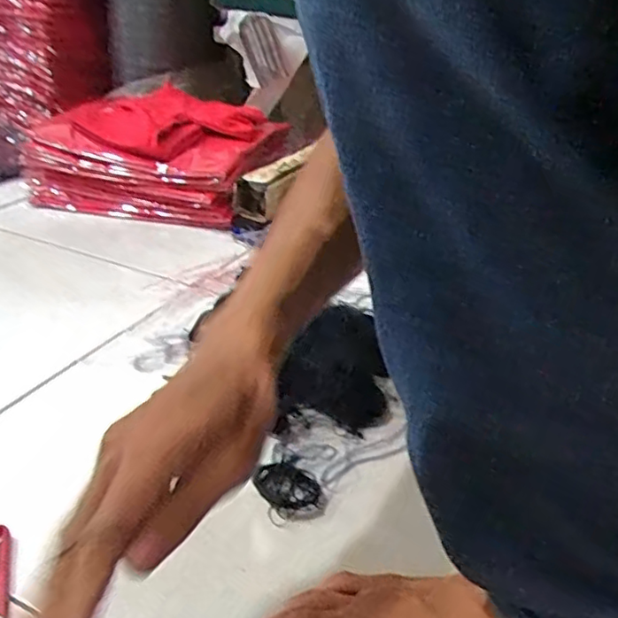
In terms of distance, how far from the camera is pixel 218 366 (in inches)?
13.27

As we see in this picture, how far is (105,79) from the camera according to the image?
1142 mm

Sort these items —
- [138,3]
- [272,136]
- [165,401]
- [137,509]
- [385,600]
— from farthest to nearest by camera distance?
[138,3] > [272,136] > [385,600] > [165,401] > [137,509]

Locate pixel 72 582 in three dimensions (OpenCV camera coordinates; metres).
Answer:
(-0.101, 0.117, 0.273)

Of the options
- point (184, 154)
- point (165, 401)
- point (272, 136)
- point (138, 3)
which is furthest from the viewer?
point (138, 3)

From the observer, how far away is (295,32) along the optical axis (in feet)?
3.527

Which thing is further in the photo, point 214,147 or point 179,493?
point 214,147

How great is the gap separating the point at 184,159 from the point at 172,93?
251 mm

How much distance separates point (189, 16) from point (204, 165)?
46.0 cm

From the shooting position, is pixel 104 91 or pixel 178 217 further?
pixel 104 91

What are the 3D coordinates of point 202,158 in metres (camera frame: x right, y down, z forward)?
(-0.149, -0.209, 0.891)

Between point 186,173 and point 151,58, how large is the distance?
32.5 centimetres

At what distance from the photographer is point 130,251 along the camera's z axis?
90.7 cm

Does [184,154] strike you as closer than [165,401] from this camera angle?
No

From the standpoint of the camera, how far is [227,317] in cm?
37.3

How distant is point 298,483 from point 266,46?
0.792m

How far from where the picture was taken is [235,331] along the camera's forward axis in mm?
360

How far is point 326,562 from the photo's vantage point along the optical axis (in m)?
0.431

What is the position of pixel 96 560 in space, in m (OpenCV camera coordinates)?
(-0.092, 0.108, 0.275)

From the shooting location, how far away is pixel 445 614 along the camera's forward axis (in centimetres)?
34.4

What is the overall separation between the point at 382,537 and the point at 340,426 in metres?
0.115

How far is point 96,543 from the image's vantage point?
0.907ft

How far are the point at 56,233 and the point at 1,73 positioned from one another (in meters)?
0.495
